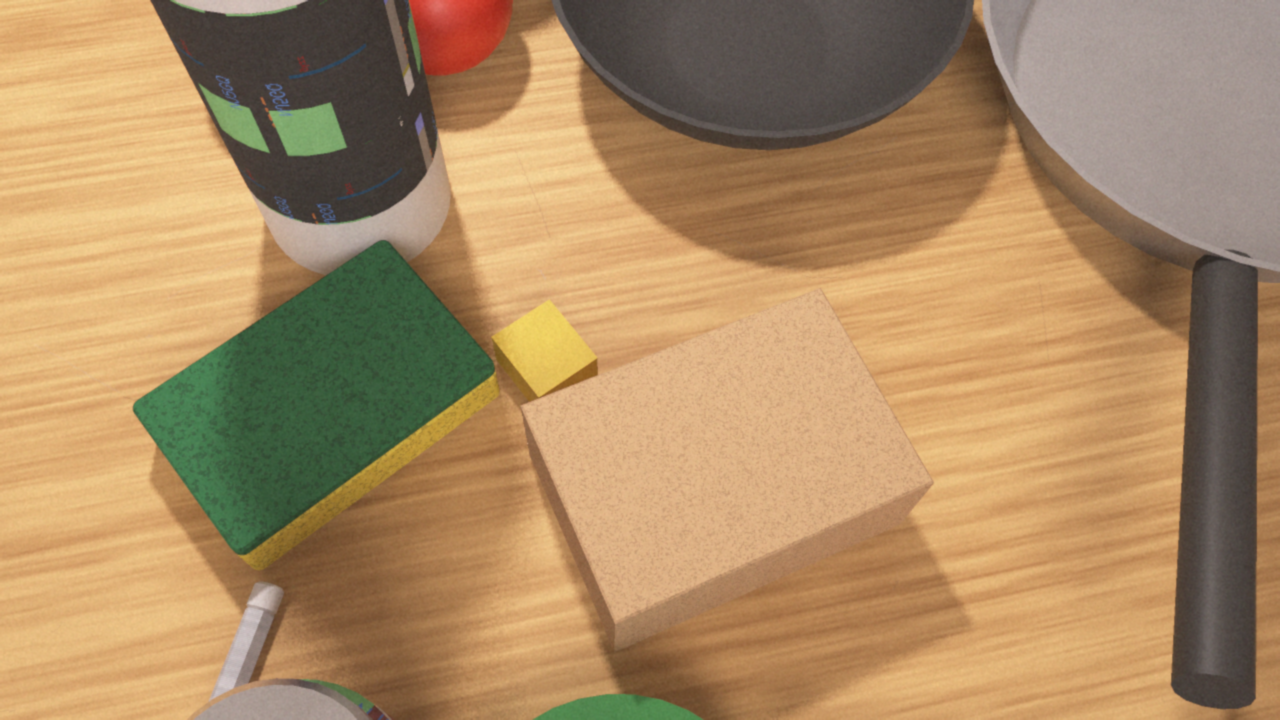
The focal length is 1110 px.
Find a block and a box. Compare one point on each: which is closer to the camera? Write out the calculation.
Block: at (543, 353), depth ≈ 41.0 cm
Box: at (721, 465), depth ≈ 36.3 cm
Depths: 36.3 < 41.0
Closer: box
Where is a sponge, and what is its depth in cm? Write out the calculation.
Position in the image: (318, 403)
Edge pixels: (191, 491), (447, 308)
Size in pixels = sqrt((447 - 191)^2 + (491 - 308)^2) = 315 px
Physical size ≈ 10.9 cm
Distance = focal length * physical size / size in pixels = 1110 * 10.9 / 315 = 38.4 cm
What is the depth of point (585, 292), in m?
0.444
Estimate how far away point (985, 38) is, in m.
0.506
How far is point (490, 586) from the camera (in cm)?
39.3
